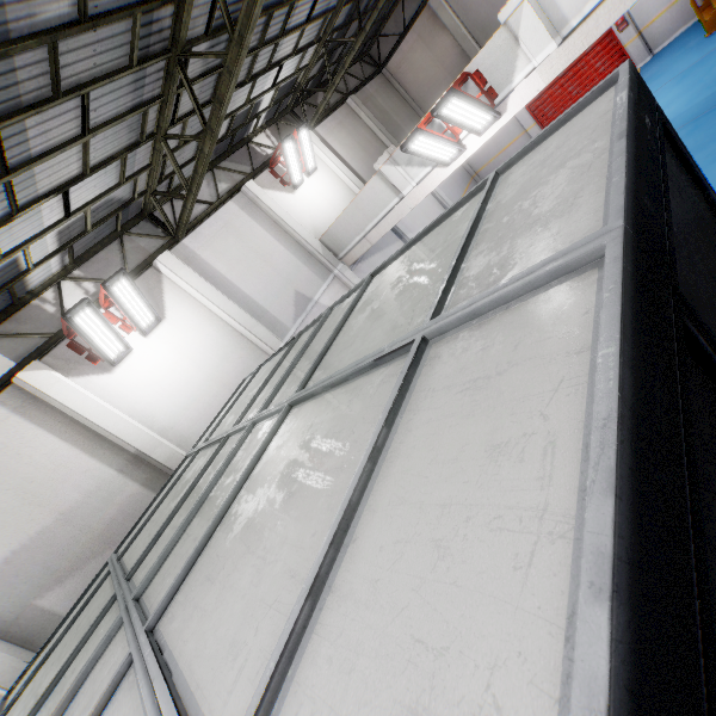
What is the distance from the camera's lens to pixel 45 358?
8.36 m

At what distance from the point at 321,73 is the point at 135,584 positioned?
17.5 meters

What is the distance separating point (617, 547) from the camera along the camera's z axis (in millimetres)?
708

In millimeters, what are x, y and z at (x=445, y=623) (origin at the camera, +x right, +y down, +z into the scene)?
(218, 653, 935)

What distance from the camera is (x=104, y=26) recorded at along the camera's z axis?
5.28 metres

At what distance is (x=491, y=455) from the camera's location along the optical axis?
1183mm

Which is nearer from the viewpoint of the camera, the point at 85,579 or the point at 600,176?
the point at 600,176

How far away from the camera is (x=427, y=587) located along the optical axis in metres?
1.05

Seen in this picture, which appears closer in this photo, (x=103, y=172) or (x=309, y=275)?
(x=103, y=172)

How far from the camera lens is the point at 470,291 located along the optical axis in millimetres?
2116

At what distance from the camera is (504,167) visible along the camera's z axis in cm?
316

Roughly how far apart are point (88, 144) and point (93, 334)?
3.70 meters

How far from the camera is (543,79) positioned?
7493 millimetres

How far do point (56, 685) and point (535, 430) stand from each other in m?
5.17

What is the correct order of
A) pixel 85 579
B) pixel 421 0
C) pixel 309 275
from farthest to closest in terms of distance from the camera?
pixel 421 0 → pixel 309 275 → pixel 85 579

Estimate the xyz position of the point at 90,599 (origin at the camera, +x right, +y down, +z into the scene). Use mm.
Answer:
(-3743, 3384, 5444)

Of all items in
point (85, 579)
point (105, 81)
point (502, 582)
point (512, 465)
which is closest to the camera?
point (502, 582)

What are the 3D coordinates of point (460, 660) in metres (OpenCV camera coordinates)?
(0.23, 0.68, 0.85)

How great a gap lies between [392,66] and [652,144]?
21.4 metres

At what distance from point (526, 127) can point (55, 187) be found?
19305 millimetres

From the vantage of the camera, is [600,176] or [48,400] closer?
[600,176]

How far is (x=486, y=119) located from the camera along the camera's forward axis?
8.24 m

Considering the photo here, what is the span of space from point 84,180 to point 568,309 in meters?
9.01
